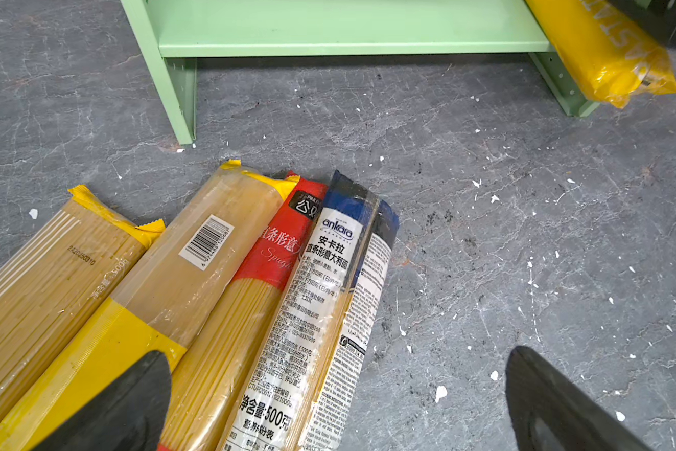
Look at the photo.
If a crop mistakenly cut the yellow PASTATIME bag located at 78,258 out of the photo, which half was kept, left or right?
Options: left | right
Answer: right
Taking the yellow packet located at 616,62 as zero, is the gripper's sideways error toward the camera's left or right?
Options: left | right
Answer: left
